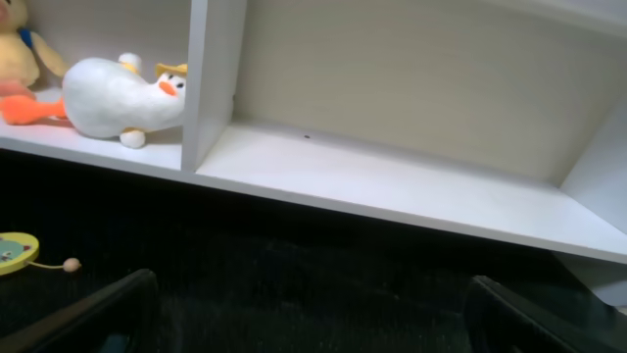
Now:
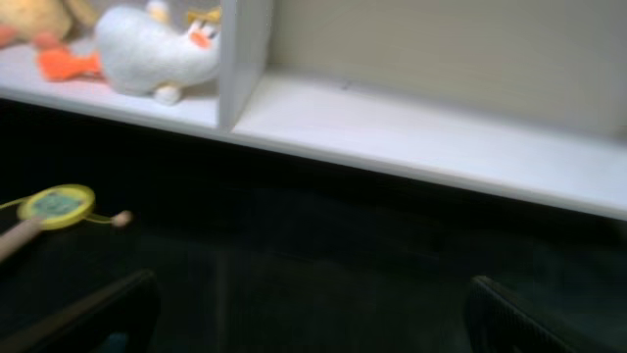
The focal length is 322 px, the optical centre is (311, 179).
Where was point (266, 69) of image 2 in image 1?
[232, 119]
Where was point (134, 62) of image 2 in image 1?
[102, 107]
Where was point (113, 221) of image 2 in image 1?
[63, 266]
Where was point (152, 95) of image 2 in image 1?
[118, 139]
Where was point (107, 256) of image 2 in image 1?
[51, 304]
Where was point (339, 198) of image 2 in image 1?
[303, 241]
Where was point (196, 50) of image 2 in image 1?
[164, 98]
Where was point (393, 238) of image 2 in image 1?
[356, 279]
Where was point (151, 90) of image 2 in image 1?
[117, 134]
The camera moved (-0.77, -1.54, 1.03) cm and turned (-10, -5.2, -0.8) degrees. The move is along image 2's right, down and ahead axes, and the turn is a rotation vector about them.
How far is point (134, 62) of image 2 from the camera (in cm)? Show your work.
Match in image 1: (102, 107)
Lens distortion: small
With the camera's turn undone = (102, 107) rotated by (10, 5.2, 0.8) degrees = (133, 48)
Shift in y = 48 - 62 = -14 px
Pixels from centre = 48 - 179 = -131 px
Depth = (focal length * move down - pixels from centre * move ahead) / shift = (322 * (-1.54) - (-131) * 1.03) / (-14) = (-495.88 - (-134.93)) / (-14) = -360.95 / (-14) = 25.8 cm
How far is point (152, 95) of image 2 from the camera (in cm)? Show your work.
Match in image 1: (118, 139)
Lens distortion: small
With the camera's turn undone = (118, 139) rotated by (10, 5.2, 0.8) degrees = (150, 81)
Shift in y = 81 - 95 = -14 px
Pixels from centre = 81 - 179 = -98 px
Depth = (focal length * move down - pixels from centre * move ahead) / shift = (322 * (-1.54) - (-98) * 1.03) / (-14) = (-495.88 - (-100.94)) / (-14) = -394.94 / (-14) = 28.2 cm
